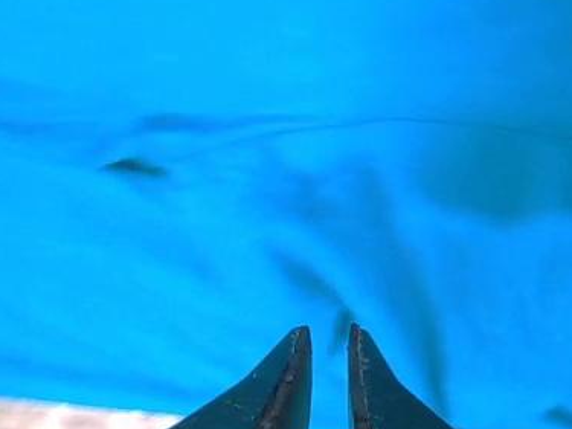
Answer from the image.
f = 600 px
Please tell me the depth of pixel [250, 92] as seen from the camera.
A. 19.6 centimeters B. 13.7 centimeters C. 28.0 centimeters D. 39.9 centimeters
A
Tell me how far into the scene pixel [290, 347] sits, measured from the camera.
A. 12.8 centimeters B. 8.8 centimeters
A
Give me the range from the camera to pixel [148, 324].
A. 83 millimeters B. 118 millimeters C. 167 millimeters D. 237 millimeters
D
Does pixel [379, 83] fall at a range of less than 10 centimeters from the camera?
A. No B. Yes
A
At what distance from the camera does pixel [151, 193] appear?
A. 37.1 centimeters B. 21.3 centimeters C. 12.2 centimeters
B
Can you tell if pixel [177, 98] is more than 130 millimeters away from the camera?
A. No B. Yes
B
